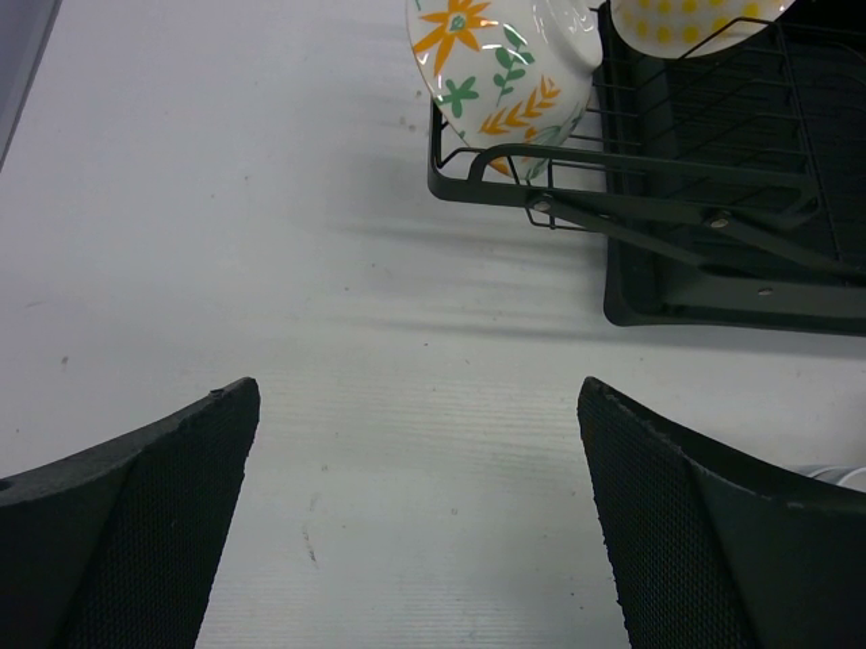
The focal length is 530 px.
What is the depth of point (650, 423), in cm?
10.9
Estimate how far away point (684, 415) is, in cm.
40.3
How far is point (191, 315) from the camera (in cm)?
38.0
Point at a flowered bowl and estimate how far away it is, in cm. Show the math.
Pixel: (498, 66)
Edge pixels: (421, 73), (590, 73)
Size in pixels = 590 - 421 = 169 px
True size ≈ 8.2 cm
Distance = focal length · true size / size in pixels = 530 · 8.2 / 169 = 25.7 cm
